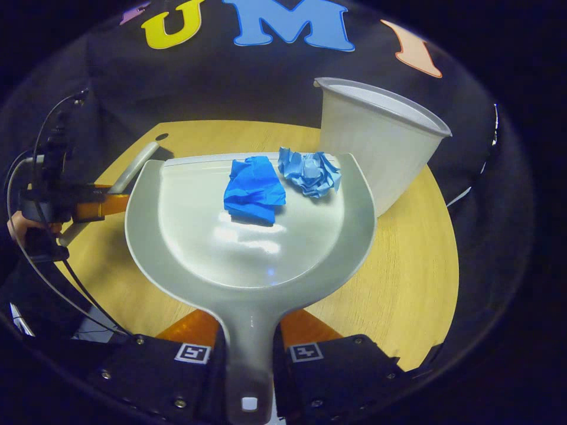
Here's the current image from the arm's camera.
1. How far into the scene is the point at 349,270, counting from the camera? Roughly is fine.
Maybe 12cm.
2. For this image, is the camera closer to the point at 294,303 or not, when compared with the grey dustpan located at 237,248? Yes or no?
Yes.
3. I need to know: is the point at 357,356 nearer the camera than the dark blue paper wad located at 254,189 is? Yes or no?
Yes.
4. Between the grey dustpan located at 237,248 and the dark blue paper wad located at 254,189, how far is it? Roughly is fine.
It's about 6cm.
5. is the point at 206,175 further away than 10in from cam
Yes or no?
No.
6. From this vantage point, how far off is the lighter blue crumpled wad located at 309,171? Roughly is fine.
Roughly 18cm.
